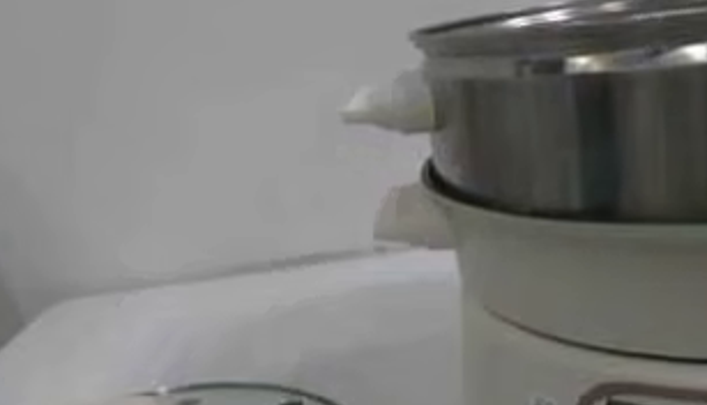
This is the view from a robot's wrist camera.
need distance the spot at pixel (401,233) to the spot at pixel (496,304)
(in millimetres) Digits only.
68
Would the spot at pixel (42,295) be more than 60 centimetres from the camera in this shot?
yes
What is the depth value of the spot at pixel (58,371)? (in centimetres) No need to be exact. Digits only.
60
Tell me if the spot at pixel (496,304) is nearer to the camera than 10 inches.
no
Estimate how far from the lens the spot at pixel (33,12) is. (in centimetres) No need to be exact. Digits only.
72
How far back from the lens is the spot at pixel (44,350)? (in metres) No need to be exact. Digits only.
0.65
